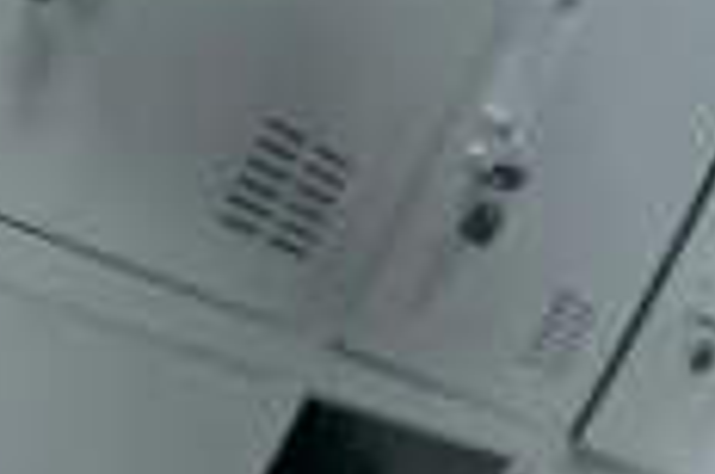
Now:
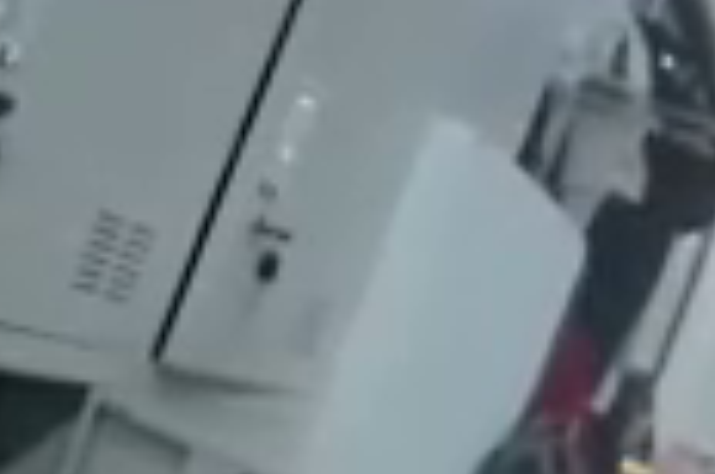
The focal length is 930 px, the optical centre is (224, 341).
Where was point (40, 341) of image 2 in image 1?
[480, 410]
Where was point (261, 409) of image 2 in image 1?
out of view
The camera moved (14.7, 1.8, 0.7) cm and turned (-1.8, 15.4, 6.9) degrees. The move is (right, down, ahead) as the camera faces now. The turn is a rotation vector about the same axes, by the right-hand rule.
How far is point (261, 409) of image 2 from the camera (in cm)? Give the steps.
In image 1: out of view, so can't triangulate
Estimated depth ≈ 95.0 cm
